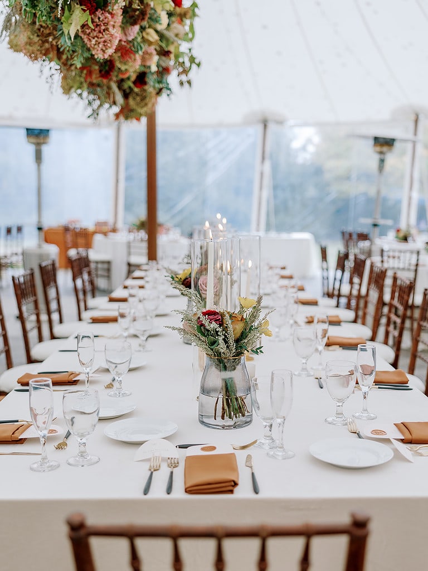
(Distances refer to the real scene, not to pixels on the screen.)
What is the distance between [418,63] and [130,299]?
6469 mm

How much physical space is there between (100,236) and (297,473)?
770 cm

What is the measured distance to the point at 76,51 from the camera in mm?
2756

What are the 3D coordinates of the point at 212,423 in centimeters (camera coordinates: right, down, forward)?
(-1, 40, 176)

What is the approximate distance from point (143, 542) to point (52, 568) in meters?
0.21

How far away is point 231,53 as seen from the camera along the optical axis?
8.48m

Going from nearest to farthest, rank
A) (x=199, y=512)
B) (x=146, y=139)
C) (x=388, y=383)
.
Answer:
(x=199, y=512)
(x=388, y=383)
(x=146, y=139)

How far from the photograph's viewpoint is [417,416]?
1879mm

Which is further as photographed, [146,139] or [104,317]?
[146,139]

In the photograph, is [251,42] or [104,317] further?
[251,42]

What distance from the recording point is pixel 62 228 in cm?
1076

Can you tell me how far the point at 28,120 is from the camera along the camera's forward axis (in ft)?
22.4

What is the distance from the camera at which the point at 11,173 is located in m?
11.8

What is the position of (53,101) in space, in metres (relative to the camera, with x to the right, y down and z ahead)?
(-2.69, -3.09, 10.32)

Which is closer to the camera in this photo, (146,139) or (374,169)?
(146,139)

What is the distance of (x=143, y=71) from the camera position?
3250mm

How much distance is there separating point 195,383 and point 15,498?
0.81 m

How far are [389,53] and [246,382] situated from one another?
7113 millimetres

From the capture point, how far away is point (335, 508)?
1.35 meters

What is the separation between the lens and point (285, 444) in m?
1.64

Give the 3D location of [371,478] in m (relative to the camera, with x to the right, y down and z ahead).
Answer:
(0.37, 0.45, 1.45)

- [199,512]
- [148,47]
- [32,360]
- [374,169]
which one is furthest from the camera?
[374,169]

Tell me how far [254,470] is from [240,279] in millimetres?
1037
